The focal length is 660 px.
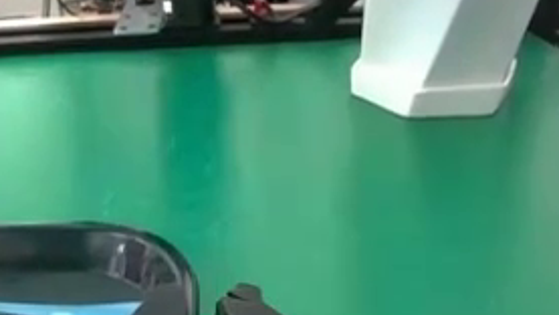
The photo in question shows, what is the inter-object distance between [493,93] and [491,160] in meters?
0.087

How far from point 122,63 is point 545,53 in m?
0.420

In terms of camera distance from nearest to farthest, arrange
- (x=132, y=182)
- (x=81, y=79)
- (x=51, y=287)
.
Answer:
(x=51, y=287) < (x=132, y=182) < (x=81, y=79)

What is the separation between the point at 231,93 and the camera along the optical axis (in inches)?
24.60

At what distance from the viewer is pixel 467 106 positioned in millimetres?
579

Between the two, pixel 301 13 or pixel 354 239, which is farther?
pixel 301 13

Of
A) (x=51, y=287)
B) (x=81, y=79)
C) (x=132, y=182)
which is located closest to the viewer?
(x=51, y=287)

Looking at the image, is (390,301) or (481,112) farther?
(481,112)

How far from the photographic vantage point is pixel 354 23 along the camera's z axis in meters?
0.770

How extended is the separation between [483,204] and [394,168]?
6.7cm

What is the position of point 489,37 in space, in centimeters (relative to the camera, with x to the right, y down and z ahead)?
(15.7, -9.2, 55.6)

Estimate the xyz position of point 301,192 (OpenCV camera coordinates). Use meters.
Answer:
(0.013, 0.025, 0.465)

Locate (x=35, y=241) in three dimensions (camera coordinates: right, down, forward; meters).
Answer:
(-0.138, 0.047, 0.351)

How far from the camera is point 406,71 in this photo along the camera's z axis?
1.878 feet

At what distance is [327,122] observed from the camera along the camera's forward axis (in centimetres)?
57.0

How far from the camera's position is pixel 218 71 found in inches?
26.52

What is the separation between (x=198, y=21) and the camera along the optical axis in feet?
2.465

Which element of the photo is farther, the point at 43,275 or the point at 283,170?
the point at 283,170

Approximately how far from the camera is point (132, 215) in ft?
1.408

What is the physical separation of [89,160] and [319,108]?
20.9 cm

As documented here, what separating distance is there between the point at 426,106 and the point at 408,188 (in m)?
0.121

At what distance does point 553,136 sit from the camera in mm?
548

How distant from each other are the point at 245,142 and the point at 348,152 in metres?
0.079
